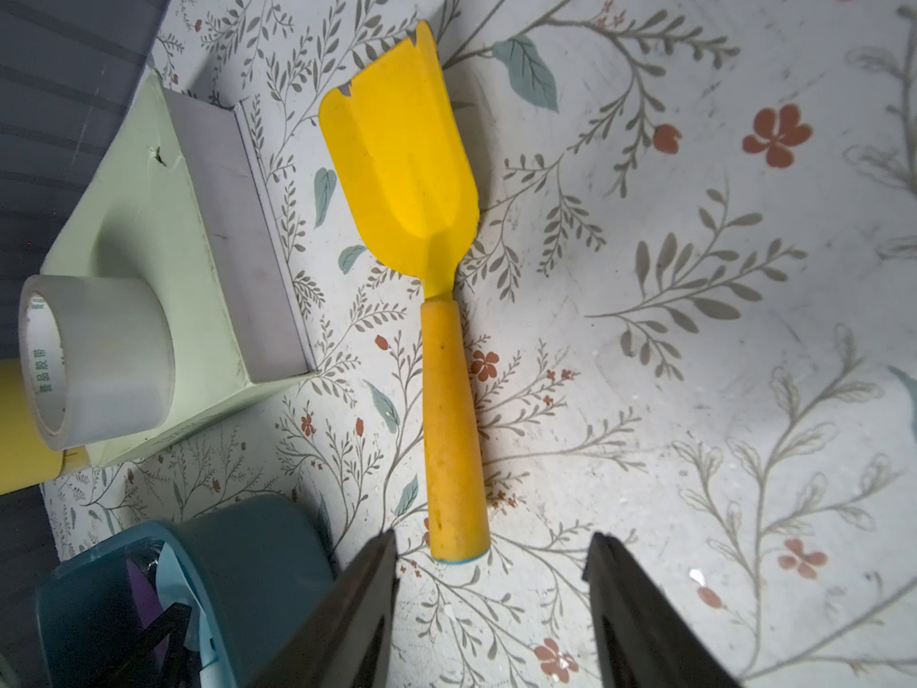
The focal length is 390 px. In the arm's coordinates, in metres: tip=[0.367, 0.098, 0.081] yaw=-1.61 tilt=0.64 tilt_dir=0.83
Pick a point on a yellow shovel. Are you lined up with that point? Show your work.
Yellow shovel: at (389, 127)
Going straight down, the gripper lands at: (584, 462)
Gap right in the picture ≈ -0.086 m
Gap up in the picture ≈ 0.133 m
Picture right, in the arm's axes = (cos(yaw), sin(yaw)) = (cos(-1.61), sin(-1.61)) = (-0.039, -0.999)
Picture up, in the arm's axes = (-sin(yaw), cos(yaw)) = (0.999, -0.039)
Move = gap right × picture right + gap up × picture up = -0.086 × (-0.039, -0.999) + 0.133 × (0.999, -0.039) = (0.136, 0.081) m
Goal = tip + move = (0.367, 0.098) + (0.136, 0.081) = (0.503, 0.179) m
Length of the move = √(0.136² + 0.081²) = 0.158 m
Lined up (within 0.02 m)? 0.158 ≥ 0.02, so no
